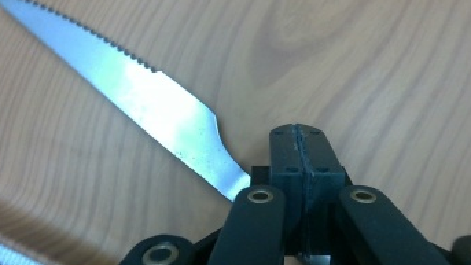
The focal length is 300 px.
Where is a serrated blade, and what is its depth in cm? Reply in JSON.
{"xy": [153, 100], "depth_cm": 11.2}
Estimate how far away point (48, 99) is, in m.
0.113
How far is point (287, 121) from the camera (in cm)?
11.4
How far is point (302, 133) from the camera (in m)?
0.097
